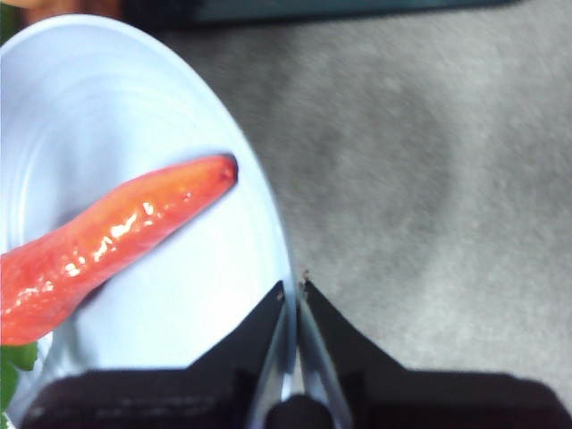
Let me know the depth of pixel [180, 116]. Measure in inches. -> 6.0 in.
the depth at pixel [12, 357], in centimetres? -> 18.9 cm.
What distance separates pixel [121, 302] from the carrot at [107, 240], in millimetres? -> 40 mm.
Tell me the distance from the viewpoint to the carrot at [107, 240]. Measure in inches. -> 6.1 in.
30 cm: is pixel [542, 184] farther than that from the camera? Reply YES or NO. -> NO.
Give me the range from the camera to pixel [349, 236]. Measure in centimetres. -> 21.4 cm.
